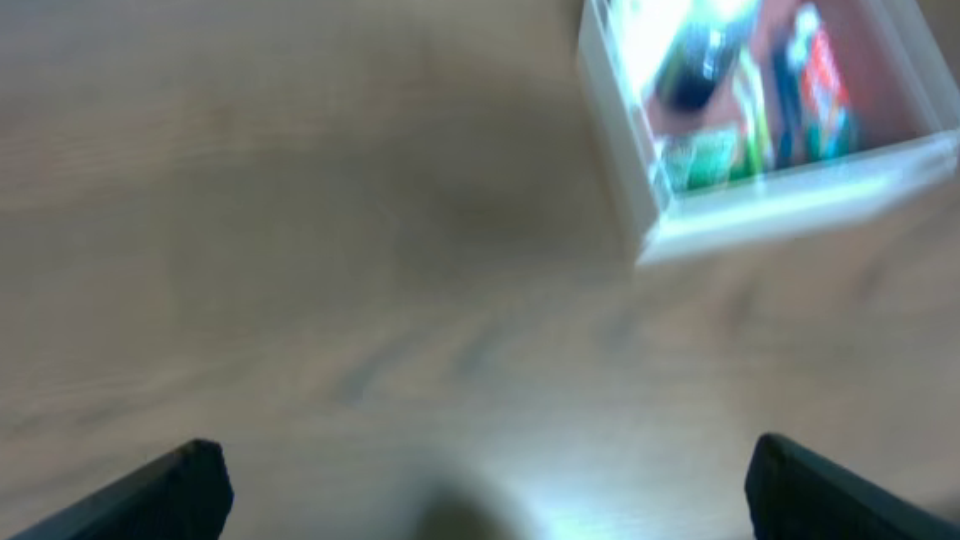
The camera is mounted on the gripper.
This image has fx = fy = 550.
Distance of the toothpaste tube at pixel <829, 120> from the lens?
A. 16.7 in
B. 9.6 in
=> A. 16.7 in
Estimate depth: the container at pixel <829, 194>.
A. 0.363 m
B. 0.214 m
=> A. 0.363 m
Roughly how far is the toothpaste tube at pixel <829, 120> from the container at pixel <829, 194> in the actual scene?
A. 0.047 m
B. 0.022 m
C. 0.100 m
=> C. 0.100 m
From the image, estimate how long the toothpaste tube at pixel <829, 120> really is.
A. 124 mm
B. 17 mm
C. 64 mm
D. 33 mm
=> A. 124 mm
